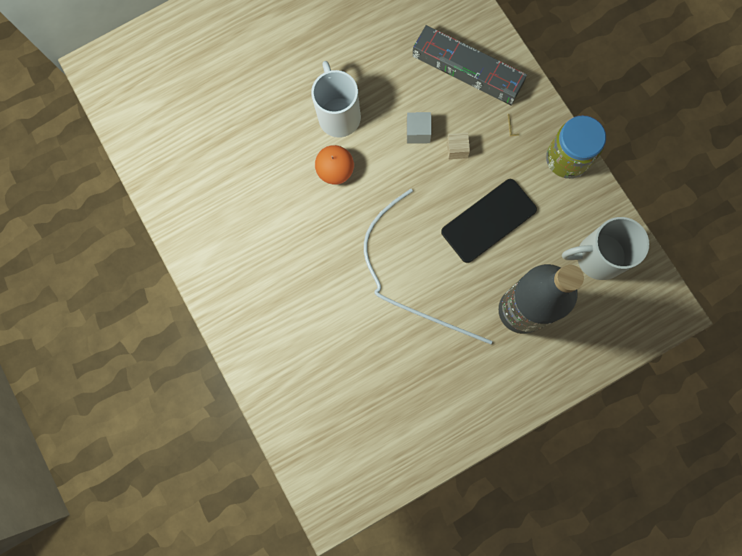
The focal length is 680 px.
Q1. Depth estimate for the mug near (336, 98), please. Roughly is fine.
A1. about 114 centimetres

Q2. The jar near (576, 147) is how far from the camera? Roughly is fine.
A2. about 101 centimetres

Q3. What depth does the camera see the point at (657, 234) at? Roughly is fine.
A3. about 184 centimetres

